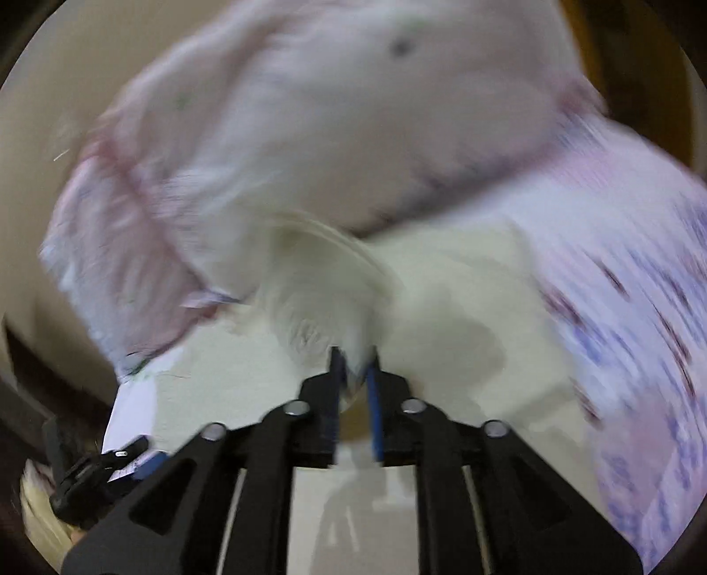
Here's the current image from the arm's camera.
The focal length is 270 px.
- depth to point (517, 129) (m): 0.23
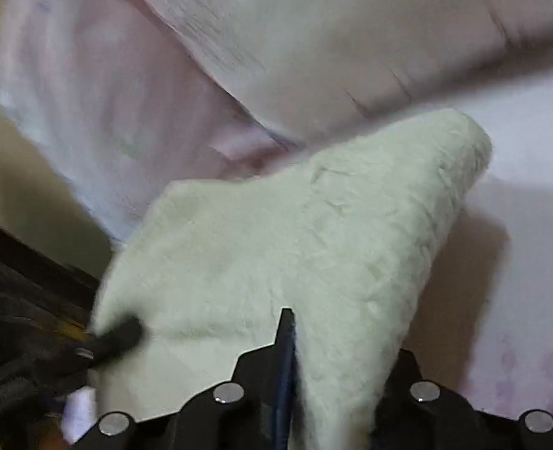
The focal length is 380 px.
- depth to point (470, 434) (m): 0.06
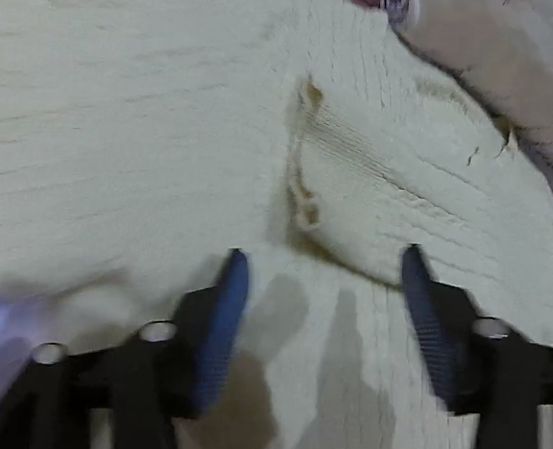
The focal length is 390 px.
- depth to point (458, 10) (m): 0.23
